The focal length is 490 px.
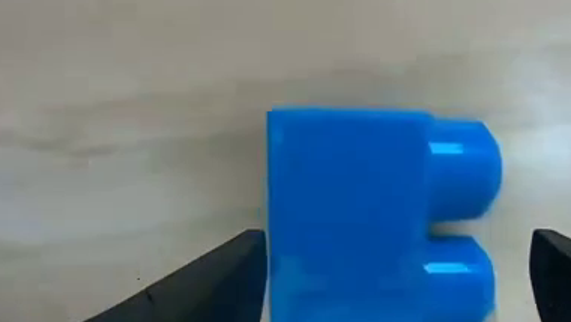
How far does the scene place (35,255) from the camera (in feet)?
0.521

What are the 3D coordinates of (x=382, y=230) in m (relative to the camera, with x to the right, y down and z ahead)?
(0.023, 0.016, 0.112)

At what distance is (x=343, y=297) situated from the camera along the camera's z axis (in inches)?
4.50

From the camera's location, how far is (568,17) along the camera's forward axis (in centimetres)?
13.2

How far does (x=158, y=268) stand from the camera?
6.13 inches

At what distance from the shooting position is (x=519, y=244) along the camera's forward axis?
143 mm

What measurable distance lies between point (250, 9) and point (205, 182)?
5.2 cm

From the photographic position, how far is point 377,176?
11.1cm

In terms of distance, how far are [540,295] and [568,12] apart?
86 millimetres

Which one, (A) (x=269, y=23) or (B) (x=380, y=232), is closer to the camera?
(B) (x=380, y=232)

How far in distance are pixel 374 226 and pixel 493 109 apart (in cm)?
5.7

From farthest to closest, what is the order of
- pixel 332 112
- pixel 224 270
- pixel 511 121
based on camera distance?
pixel 511 121, pixel 332 112, pixel 224 270

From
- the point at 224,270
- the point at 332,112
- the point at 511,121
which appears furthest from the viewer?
the point at 511,121

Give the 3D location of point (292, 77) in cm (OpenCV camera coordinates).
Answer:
(0.2, -2.4, 14.3)

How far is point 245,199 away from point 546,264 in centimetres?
8.7

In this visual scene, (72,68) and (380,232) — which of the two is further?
(72,68)

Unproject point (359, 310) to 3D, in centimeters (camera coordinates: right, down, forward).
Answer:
(1.8, 3.6, 11.5)

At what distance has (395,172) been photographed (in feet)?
0.365

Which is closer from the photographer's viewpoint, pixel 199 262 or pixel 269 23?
pixel 199 262

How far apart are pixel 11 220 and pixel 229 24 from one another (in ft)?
0.288

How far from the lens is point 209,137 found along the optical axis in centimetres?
14.8

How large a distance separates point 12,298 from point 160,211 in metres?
0.054

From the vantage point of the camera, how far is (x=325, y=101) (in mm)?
143
